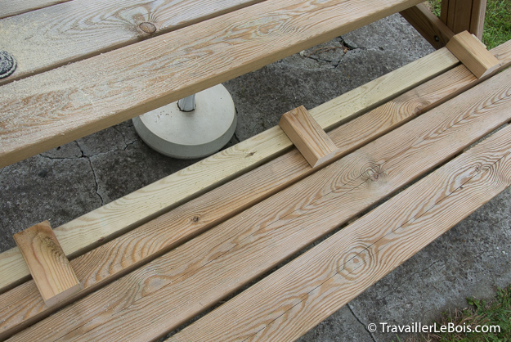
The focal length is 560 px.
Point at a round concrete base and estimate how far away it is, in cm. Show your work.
Pixel: (190, 125)
Edges: (141, 138), (235, 114)
Size in pixels = sqrt((235 - 141)**2 + (138 - 114)**2) = 97 px
Physical size ~ 32.6 cm
Depth = focal length * physical size / size in pixels = 560 * 32.6 / 97 = 188.2 cm
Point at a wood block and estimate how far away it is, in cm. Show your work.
Pixel: (47, 263)
Edges: (29, 227), (64, 298)
Size in pixels = sqrt((64 - 29)**2 + (298 - 227)**2) = 79 px
Physical size ~ 17.3 cm
Depth = focal length * physical size / size in pixels = 560 * 17.3 / 79 = 122.6 cm
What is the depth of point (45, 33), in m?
1.202
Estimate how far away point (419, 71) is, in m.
1.617
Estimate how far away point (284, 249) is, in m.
1.339
